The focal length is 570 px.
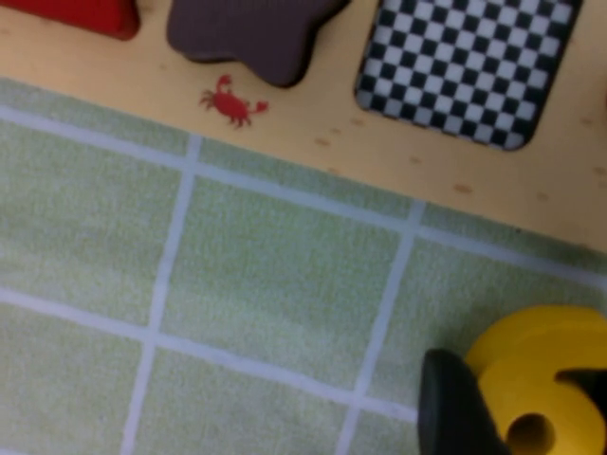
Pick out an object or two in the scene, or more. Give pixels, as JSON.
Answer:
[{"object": "tan strip", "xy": [313, 142]}]

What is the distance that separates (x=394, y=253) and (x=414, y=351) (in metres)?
0.025

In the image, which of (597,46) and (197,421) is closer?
(597,46)

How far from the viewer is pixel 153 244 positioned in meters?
0.138

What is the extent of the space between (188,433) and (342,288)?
0.058 meters

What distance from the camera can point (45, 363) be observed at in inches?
5.79

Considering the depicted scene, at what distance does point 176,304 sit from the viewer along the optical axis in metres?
0.141

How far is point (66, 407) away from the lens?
15.0cm

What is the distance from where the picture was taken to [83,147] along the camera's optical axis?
134 millimetres

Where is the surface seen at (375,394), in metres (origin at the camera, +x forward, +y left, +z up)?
(0.142, -0.019, -0.040)

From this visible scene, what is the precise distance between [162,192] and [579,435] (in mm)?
102

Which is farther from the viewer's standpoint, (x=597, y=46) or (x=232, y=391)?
(x=232, y=391)

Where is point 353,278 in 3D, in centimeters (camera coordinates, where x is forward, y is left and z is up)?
(13.6, -1.4, -1.0)

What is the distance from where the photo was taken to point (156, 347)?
0.144 m

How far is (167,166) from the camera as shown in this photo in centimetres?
13.4

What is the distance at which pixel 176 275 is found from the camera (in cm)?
13.9

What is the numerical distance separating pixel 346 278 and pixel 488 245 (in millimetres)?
33
